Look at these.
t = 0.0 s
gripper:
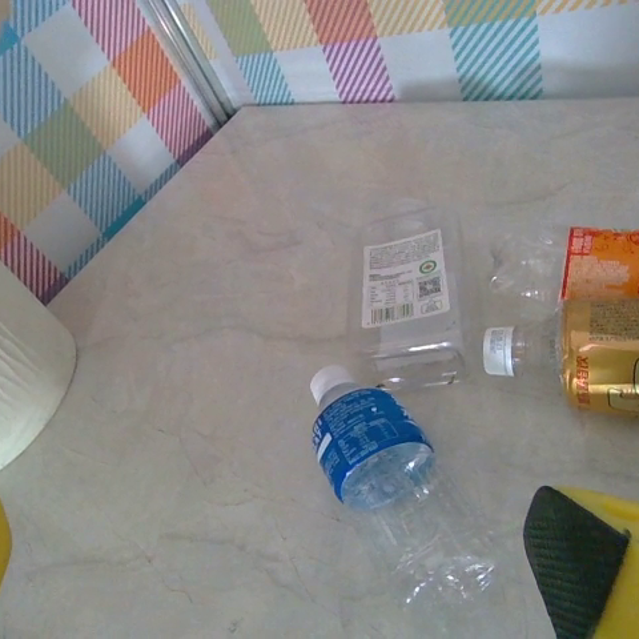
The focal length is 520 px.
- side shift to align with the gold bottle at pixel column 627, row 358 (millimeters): right 185
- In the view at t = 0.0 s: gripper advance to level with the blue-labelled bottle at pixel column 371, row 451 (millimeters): 161
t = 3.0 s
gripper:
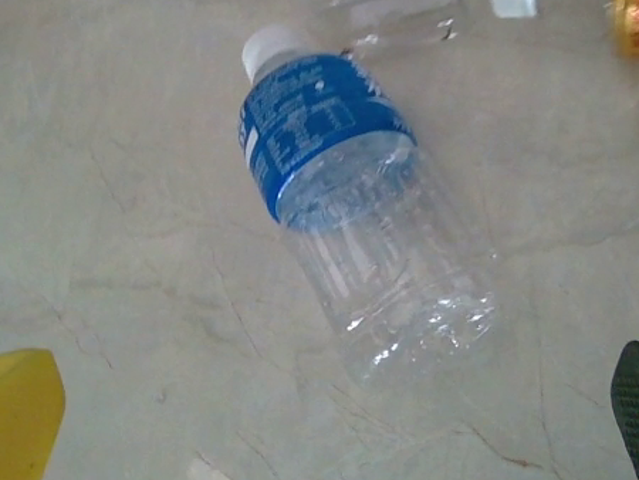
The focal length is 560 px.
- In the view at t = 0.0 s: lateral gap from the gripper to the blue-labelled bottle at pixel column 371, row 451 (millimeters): right 61
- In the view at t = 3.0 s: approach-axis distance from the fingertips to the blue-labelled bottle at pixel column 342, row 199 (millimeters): 124
